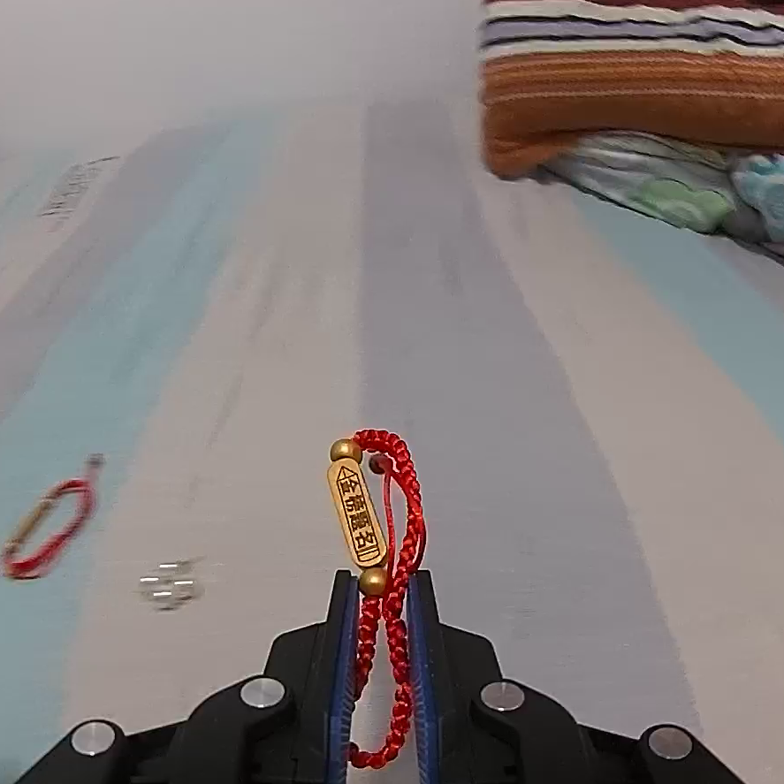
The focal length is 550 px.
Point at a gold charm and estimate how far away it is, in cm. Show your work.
Position in the image: (355, 512)
Edge pixels: (338, 458), (374, 566)
Apparent span = √((374 - 338)² + (566 - 458)²) = 114 px
Physical span ≈ 2.8 cm
Depth = focal length × physical span / apparent span = 550 × 2.8 / 114 = 13.5 cm
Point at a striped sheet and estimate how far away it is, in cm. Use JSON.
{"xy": [694, 464], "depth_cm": 30.6}
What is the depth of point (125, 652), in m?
0.233
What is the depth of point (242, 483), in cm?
30.9
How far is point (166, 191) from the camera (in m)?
0.708
